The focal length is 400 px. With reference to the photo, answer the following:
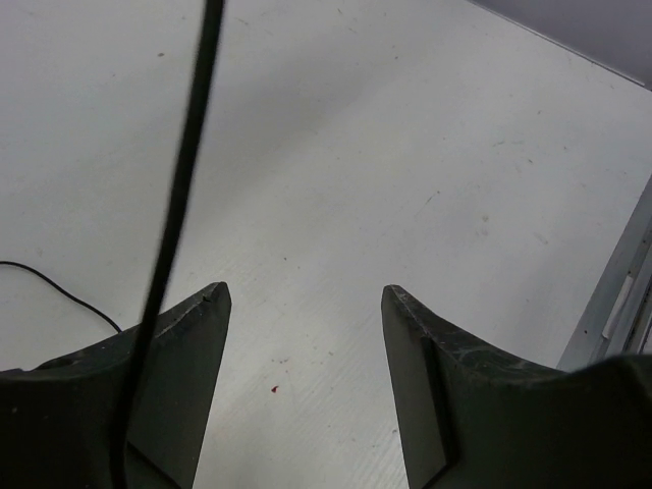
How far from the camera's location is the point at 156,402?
8.8 centimetres

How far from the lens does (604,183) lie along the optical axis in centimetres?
40.1

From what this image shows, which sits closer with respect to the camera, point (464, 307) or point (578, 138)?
point (464, 307)

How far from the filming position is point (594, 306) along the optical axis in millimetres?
329

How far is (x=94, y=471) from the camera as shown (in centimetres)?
6.9

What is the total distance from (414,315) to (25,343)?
27.7 centimetres

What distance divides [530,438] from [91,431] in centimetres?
6.6

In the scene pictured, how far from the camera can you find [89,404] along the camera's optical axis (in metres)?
0.063

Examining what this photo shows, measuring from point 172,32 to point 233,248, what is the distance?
0.299 meters

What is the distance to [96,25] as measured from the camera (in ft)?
1.461

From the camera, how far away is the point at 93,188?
0.335 m

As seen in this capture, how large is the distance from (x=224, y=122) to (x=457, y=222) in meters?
0.240

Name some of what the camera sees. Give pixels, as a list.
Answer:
- cord [181,173]

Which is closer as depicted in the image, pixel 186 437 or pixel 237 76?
pixel 186 437

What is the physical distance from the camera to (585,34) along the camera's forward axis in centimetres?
55.8

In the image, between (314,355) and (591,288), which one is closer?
(314,355)

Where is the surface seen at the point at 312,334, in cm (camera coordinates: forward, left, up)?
(29.1, 0.4, -6.3)

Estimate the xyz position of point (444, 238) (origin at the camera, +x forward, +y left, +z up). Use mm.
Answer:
(345, -109, 8)
